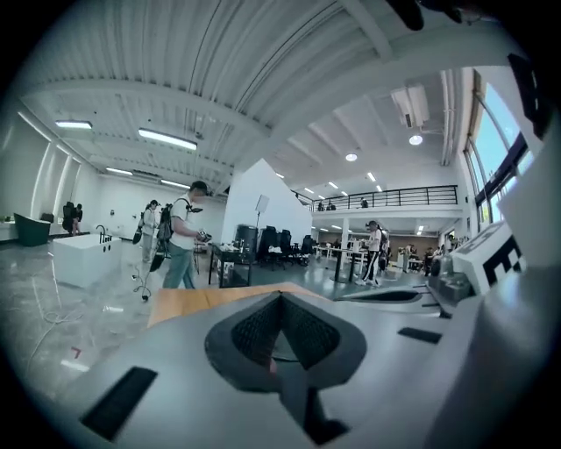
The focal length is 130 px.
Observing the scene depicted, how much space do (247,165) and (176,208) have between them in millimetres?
2183

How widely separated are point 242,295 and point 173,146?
3.90 m

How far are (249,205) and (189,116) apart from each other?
2.74 metres

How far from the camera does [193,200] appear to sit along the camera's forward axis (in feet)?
4.82

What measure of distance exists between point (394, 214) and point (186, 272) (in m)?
7.24

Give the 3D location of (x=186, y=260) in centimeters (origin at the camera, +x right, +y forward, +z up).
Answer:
(-115.6, 140.0, -42.3)

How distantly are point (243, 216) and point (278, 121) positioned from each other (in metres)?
2.65

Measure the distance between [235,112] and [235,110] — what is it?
0.154 ft

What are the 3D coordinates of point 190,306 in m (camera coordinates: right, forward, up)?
(-0.440, 0.516, -0.398)

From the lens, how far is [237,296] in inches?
28.93

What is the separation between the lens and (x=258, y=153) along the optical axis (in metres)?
2.46

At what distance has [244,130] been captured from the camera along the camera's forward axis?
1881 mm

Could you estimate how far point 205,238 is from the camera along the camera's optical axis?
4.912ft

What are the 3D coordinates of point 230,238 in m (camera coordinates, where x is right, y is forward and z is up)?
(-1.266, 3.207, -0.313)

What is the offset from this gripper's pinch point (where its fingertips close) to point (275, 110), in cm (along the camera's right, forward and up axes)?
(-7.7, 154.6, 182.9)

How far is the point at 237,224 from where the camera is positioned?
367.2cm

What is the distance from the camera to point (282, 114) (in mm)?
1712

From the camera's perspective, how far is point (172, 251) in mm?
1285

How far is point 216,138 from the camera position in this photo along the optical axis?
2.34 metres
